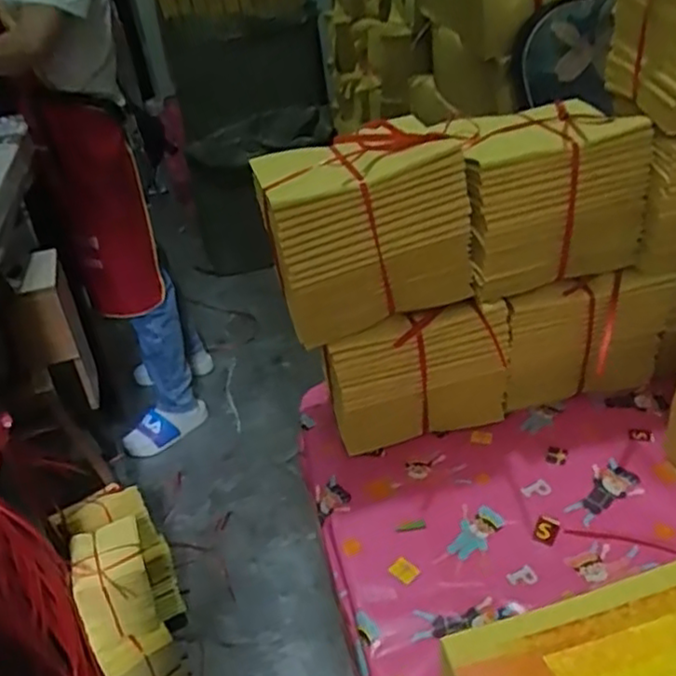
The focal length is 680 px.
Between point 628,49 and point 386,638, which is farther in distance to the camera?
point 628,49

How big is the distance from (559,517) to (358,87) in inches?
55.73

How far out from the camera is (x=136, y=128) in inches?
63.32

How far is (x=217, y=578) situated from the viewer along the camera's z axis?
4.689ft

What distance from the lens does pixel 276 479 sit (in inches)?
63.65

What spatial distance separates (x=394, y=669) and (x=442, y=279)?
12.15 inches

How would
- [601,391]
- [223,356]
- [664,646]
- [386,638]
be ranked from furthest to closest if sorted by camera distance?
[223,356] → [601,391] → [386,638] → [664,646]

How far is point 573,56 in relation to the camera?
1.169 m

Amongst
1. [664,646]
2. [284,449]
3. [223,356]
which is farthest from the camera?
[223,356]

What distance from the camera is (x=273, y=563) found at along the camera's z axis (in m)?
1.467

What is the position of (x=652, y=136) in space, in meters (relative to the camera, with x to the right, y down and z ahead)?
(0.264, -0.170, 0.573)

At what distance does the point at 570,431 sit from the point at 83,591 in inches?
33.93

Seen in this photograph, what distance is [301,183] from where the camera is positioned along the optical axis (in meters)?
0.538

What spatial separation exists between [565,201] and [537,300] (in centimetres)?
9.0

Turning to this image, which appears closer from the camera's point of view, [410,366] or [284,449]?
[410,366]

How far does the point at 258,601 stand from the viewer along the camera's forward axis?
1404mm

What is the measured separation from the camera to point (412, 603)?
52.7 cm

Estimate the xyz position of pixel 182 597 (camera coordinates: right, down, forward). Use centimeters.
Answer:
(-31.9, 53.4, 140.2)

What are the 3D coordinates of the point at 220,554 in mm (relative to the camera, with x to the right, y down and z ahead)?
(-254, 467, 1470)

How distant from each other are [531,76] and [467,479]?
0.854m

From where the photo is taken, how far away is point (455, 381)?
24.87 inches

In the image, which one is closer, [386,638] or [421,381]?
[386,638]

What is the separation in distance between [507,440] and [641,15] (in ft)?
1.275
